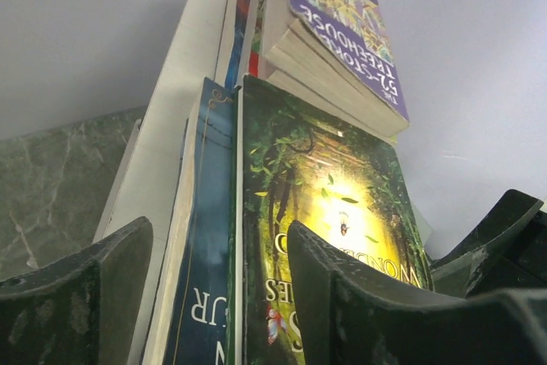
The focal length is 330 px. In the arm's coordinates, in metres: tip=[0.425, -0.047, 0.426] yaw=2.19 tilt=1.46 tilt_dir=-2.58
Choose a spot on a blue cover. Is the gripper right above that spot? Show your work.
Blue cover: at (196, 346)
Going straight down, the gripper lands at: (213, 227)
Offset right in the picture ≈ -0.004 m
Offset up in the picture ≈ -0.050 m
Picture right, in the arm's axes = (cos(yaw), sin(yaw)) = (cos(2.19), sin(2.19)) = (-0.580, 0.814)
Picture up, in the arm's axes = (-sin(yaw), cos(yaw)) = (-0.814, -0.580)
Move = offset right × picture right + offset up × picture up = -0.004 × (-0.580, 0.814) + (-0.050) × (-0.814, -0.580) = (0.043, 0.026) m
Target = tip + move = (0.425, -0.047) + (0.043, 0.026) = (0.468, -0.021) m
Length of the move = √(0.043² + 0.026²) = 0.050 m
Lined up (within 0.02 m)? 0.050 ≥ 0.02, so no
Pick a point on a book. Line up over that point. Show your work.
Book: at (326, 47)
Going straight down, the gripper lands at: (213, 227)
Offset right in the picture ≈ 0.056 m
Offset up in the picture ≈ 0.121 m
Picture right, in the arm's axes = (cos(yaw), sin(yaw)) = (cos(2.19), sin(2.19)) = (-0.580, 0.814)
Picture up, in the arm's axes = (-sin(yaw), cos(yaw)) = (-0.814, -0.580)
Move = offset right × picture right + offset up × picture up = 0.056 × (-0.580, 0.814) + 0.121 × (-0.814, -0.580) = (-0.131, -0.025) m
Target = tip + move = (0.425, -0.047) + (-0.131, -0.025) = (0.294, -0.072) m
Length of the move = √((-0.131)² + (-0.025)²) = 0.133 m
Lined up to begin with (within 0.02 m)? 0.133 ≥ 0.02, so no
